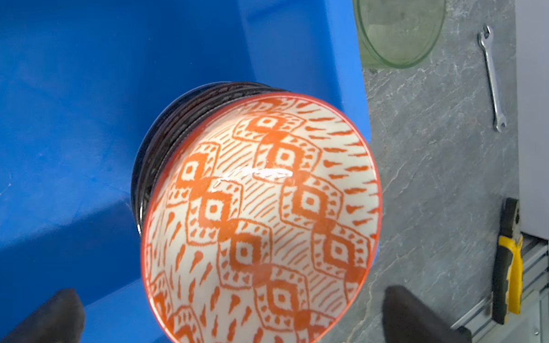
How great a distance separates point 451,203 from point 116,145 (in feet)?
1.350

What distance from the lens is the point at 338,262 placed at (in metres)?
0.180

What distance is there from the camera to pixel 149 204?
0.112 meters

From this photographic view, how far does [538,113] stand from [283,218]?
18.27 inches

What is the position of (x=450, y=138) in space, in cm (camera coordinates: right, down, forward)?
(20.9, -4.1, 41.7)

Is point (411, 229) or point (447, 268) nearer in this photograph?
point (411, 229)

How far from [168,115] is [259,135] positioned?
51 mm

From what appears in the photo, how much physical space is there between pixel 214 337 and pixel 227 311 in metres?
0.016

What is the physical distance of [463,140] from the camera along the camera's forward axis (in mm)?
432

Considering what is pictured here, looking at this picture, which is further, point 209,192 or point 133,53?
point 133,53

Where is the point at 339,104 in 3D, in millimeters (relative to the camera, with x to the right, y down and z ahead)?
(37, -38, 189)

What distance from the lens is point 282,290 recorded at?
0.598 feet

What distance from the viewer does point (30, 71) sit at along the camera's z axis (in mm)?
171

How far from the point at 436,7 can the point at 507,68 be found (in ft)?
0.994

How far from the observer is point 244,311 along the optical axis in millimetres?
170

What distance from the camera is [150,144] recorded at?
0.502ft

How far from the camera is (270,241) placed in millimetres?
191

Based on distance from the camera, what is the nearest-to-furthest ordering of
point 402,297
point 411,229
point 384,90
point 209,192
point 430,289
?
point 402,297 < point 209,192 < point 384,90 < point 411,229 < point 430,289

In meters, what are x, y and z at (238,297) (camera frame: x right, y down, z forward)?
(-0.020, 0.061, 0.173)

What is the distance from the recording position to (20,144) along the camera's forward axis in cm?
17.6

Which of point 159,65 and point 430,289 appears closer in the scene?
point 159,65

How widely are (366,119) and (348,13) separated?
0.194 feet

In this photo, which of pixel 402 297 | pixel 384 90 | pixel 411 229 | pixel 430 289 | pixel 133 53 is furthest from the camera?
pixel 430 289
